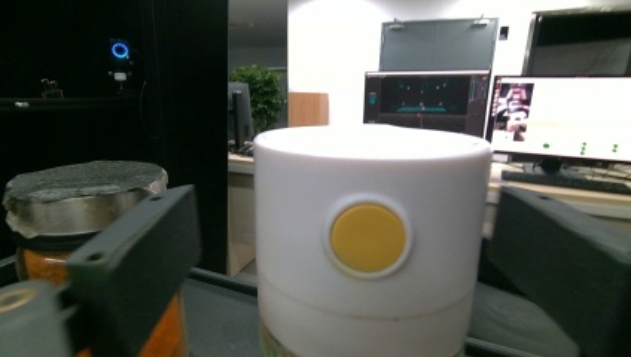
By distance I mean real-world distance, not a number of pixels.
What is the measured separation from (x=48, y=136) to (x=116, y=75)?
1.151 feet

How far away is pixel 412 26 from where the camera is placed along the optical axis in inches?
123.11

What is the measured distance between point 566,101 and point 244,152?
157.7cm

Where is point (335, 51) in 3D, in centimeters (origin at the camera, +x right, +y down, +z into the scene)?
(22.0, -138.6, 353.0)

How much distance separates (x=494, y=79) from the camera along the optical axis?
1.511 meters

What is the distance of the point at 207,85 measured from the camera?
1.406 metres

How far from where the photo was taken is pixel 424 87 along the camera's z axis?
1674mm

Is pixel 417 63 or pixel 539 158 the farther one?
pixel 417 63

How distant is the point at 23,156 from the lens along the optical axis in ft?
3.468

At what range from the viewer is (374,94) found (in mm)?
1772

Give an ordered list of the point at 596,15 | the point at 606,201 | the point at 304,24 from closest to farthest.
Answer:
the point at 606,201 → the point at 596,15 → the point at 304,24

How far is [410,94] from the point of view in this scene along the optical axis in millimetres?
1704

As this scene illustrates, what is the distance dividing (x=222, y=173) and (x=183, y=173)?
0.563 feet

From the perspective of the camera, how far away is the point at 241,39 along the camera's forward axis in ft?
13.244

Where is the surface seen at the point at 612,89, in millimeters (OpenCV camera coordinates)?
(1215, -361, 1318)

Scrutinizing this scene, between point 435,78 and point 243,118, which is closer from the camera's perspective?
point 435,78

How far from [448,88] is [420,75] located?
0.519 ft
